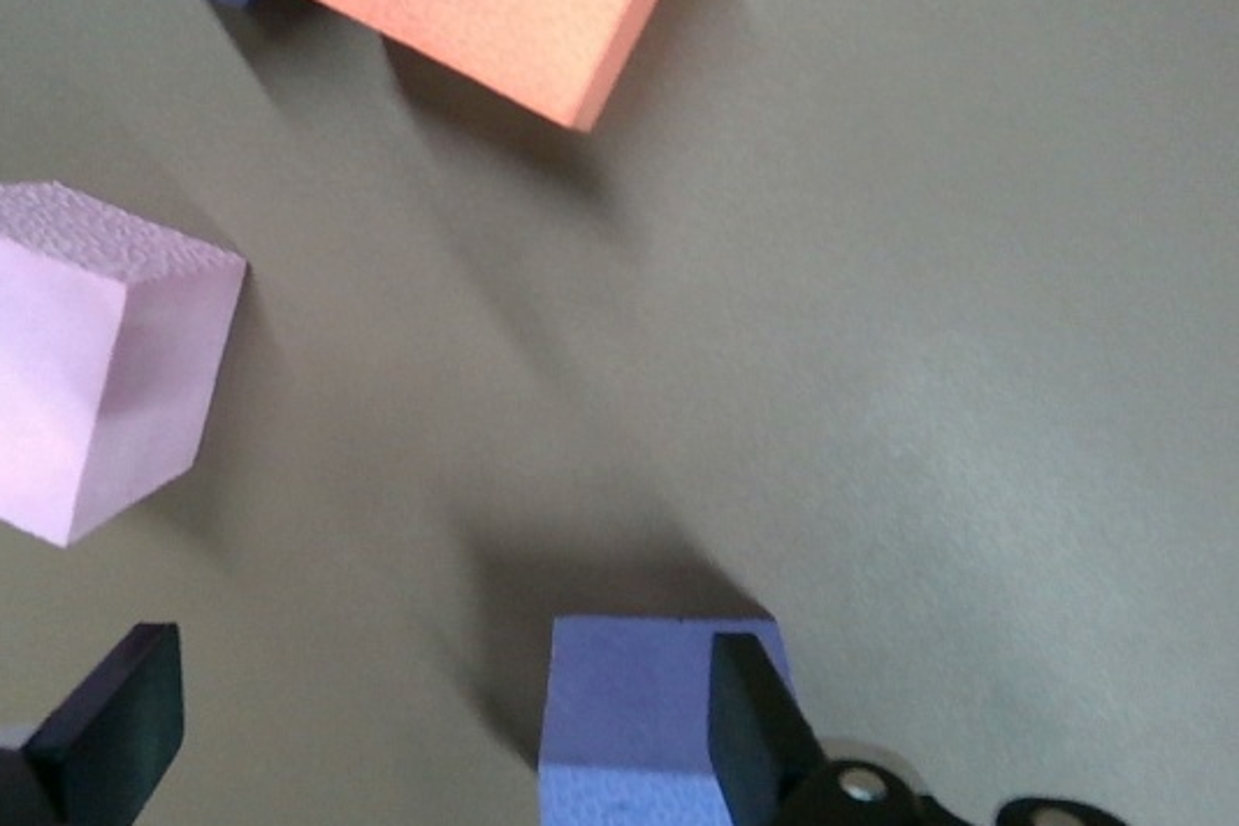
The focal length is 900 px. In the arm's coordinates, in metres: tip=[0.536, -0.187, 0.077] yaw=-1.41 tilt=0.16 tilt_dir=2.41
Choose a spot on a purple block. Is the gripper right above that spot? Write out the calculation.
Purple block: at (636, 745)
Where the gripper would land: (504, 506)
Offset right in the picture ≈ 0.035 m
Offset up in the picture ≈ -0.033 m
Picture right, in the arm's axes = (cos(yaw), sin(yaw)) = (cos(-1.41), sin(-1.41)) = (0.160, -0.987)
Picture up, in the arm's axes = (-sin(yaw), cos(yaw)) = (0.987, 0.160)
Move = offset right * picture right + offset up * picture up = 0.035 * (0.160, -0.987) + (-0.033) * (0.987, 0.160) = (-0.027, -0.040) m
Goal = tip + move = (0.536, -0.187) + (-0.027, -0.040) = (0.509, -0.227) m
Length of the move = sqrt((-0.027)^2 + (-0.040)^2) = 0.048 m
Lined up (within 0.02 m)? 0.048 >= 0.02, so no
